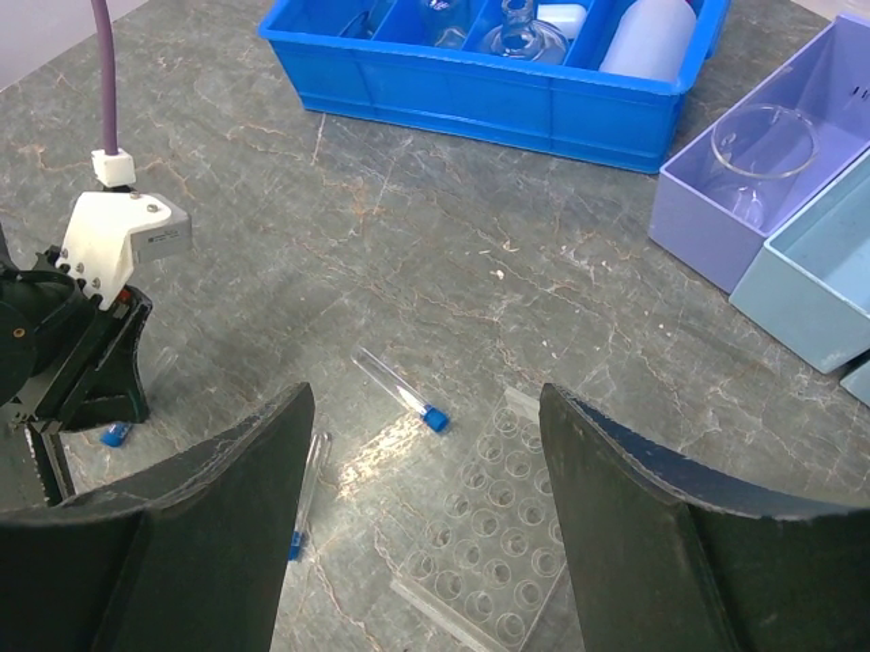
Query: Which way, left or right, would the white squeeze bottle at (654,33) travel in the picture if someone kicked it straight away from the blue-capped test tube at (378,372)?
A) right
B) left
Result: A
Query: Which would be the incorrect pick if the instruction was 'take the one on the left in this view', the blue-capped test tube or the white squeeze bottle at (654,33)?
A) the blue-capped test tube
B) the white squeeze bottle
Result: B
